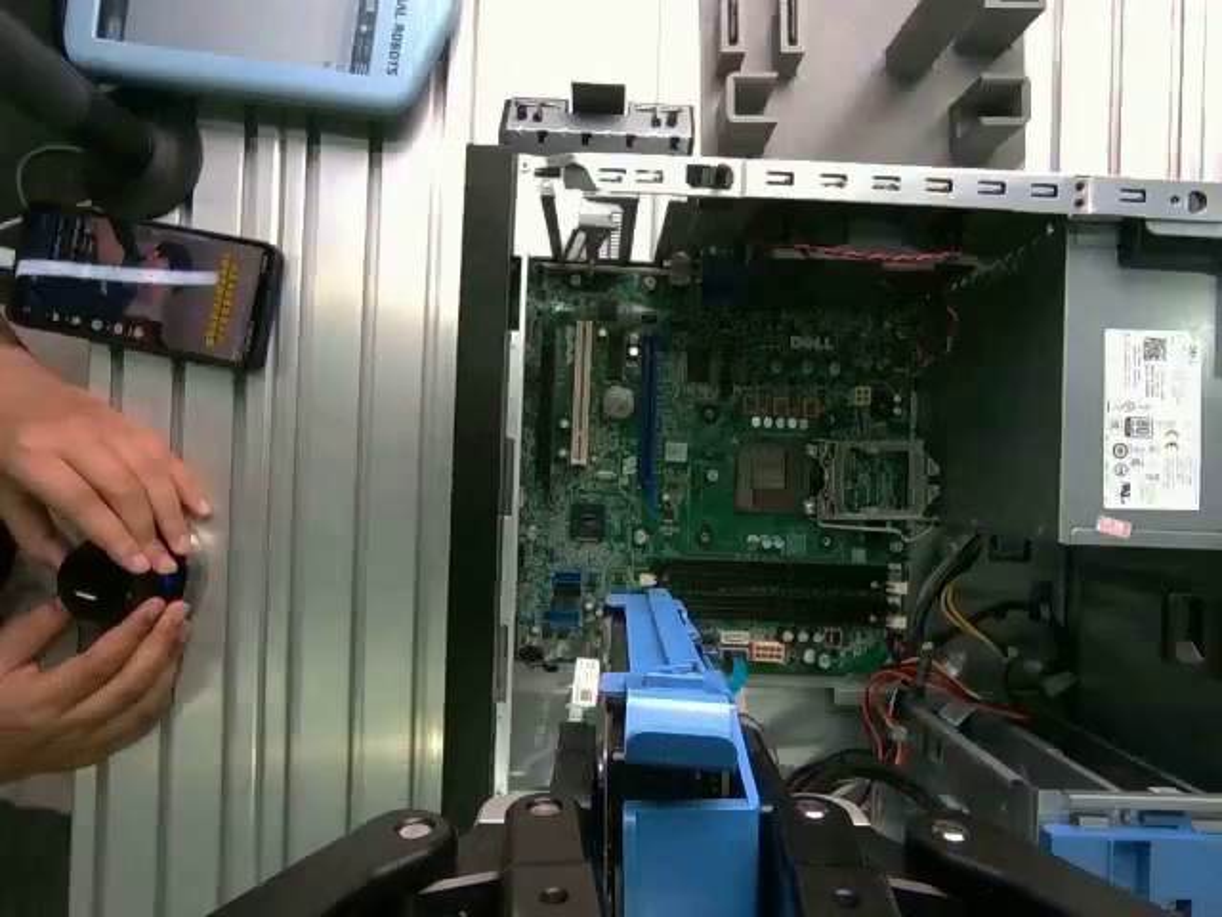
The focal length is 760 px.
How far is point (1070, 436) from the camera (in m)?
0.324
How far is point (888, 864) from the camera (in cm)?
10.5
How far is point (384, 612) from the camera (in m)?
0.478
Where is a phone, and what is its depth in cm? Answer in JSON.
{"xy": [159, 287], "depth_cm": 46.6}
